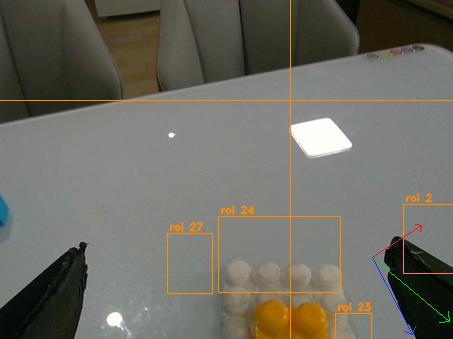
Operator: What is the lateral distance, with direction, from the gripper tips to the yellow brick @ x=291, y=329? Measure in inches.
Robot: 3.0 inches right.
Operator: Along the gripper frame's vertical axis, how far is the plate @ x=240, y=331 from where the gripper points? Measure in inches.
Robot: 9.4 inches down.
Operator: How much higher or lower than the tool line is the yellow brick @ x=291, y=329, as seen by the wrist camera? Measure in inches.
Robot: 8.4 inches down.
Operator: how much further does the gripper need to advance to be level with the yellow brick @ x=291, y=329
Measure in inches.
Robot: 4.9 inches.
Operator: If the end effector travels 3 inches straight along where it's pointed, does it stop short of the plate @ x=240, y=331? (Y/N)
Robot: Y.
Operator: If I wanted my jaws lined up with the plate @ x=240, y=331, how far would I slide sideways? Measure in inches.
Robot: 1.4 inches right.
